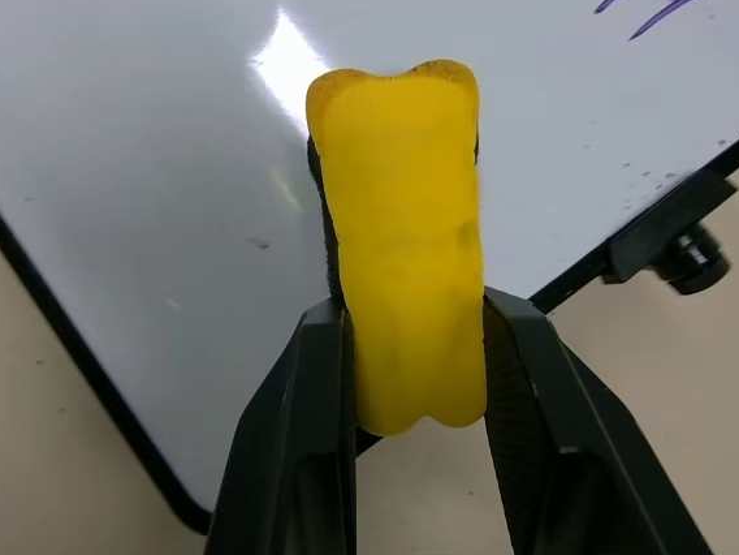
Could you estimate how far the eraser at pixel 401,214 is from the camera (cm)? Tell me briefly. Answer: 9.1 cm.
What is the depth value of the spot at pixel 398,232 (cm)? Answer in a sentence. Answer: The spot at pixel 398,232 sits about 9.1 cm away.
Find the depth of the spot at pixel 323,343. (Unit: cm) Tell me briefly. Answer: Around 8.0 cm.
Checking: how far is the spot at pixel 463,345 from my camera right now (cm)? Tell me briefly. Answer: Approximately 9.2 cm.
